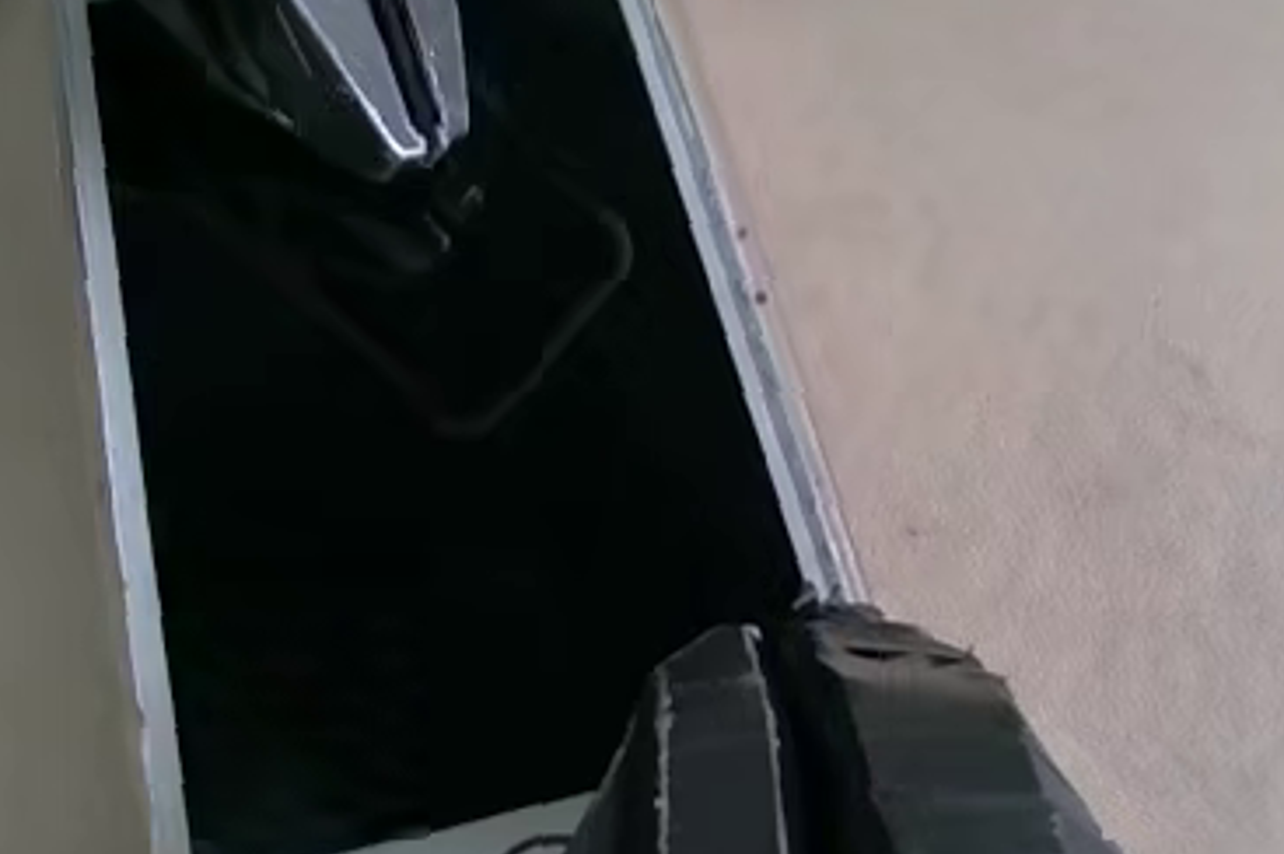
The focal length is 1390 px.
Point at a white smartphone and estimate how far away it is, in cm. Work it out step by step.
Pixel: (393, 628)
Opposite edges: (106, 477), (793, 388)
Span in the image = √((793 - 106)² + (477 - 388)²) = 693 px
True span ≈ 5.9 cm
Depth = focal length × true span / span in the image = 1390 × 5.9 / 693 = 11.8 cm
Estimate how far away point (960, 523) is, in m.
0.124
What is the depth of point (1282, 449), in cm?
12.8
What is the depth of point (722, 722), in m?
0.074
